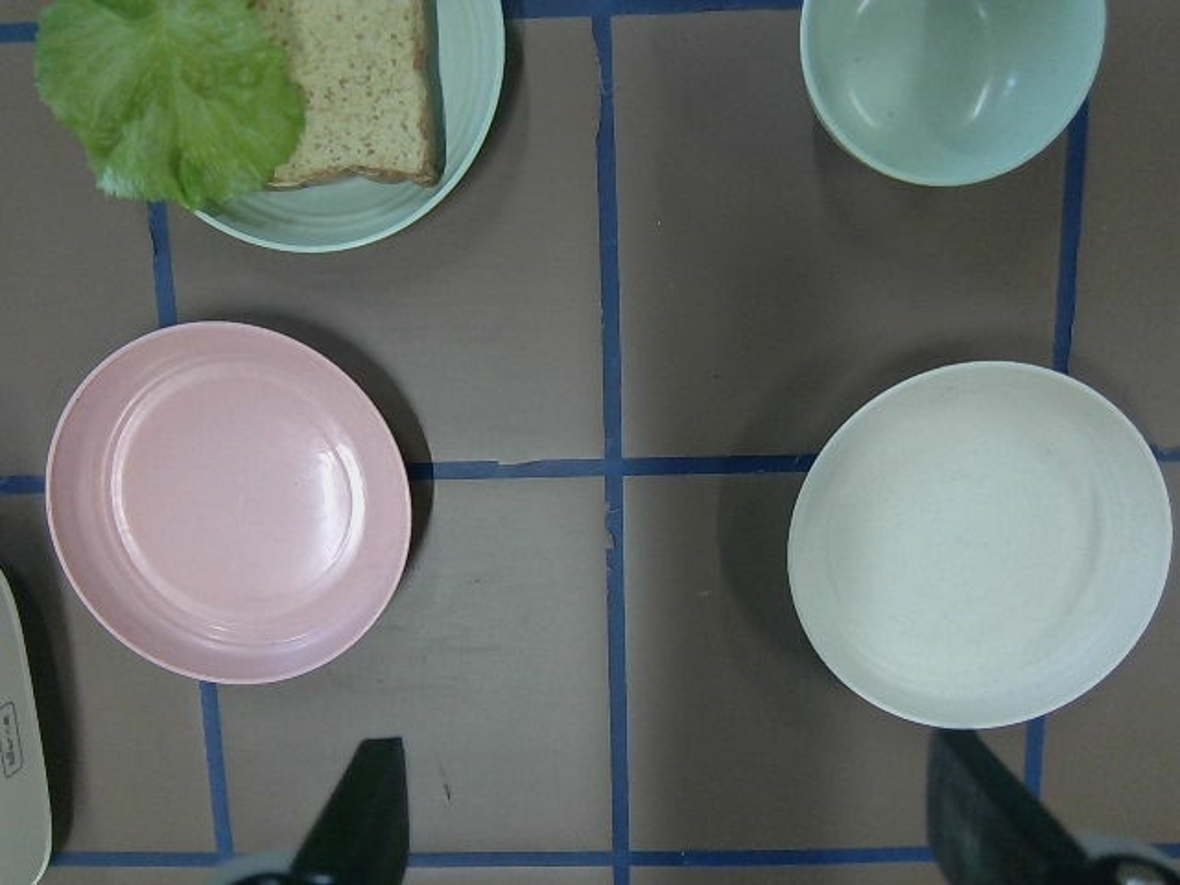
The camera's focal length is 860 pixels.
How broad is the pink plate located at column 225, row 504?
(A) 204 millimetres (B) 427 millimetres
(A) 204 millimetres
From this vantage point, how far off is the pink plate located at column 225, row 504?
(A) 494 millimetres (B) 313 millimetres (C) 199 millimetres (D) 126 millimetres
(A) 494 millimetres
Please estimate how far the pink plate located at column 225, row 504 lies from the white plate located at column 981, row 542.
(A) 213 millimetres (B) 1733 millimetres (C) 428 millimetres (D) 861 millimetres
(C) 428 millimetres
